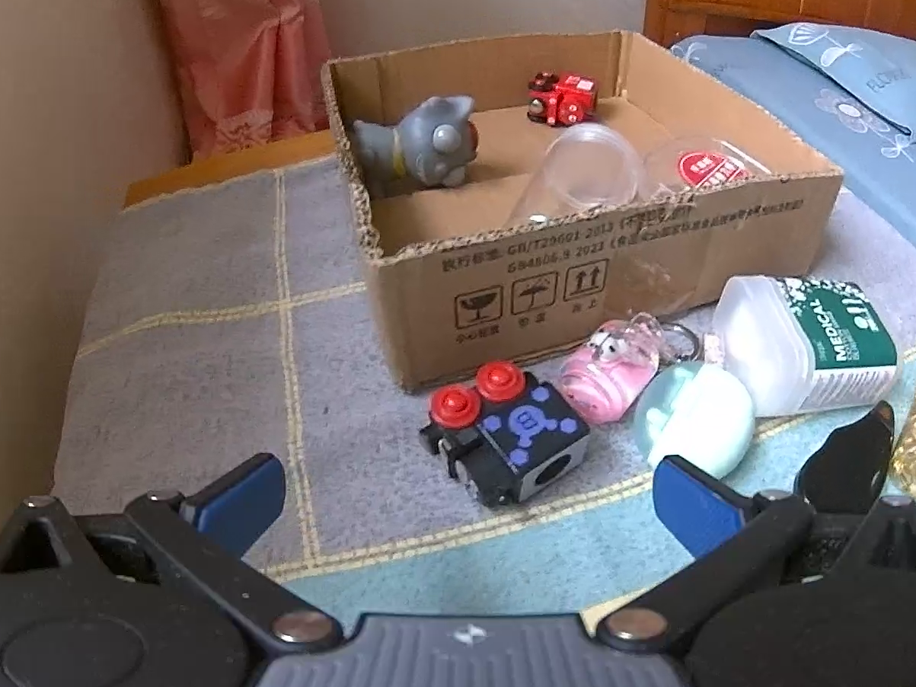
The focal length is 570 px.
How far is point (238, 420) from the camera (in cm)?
24.1
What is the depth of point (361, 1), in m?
0.975
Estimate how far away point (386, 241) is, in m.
0.299
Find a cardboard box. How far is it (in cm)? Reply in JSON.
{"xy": [465, 292], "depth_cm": 22.0}
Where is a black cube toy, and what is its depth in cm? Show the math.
Location: (507, 433)
Edges: (467, 386), (546, 484)
Apparent size = √((546 - 467)² + (484 - 386)²) = 126 px
Actual size ≈ 4.9 cm
Distance from the camera = focal length × actual size / apparent size = 570 × 4.9 / 126 = 22.2 cm
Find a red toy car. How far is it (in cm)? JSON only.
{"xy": [566, 100], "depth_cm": 38.8}
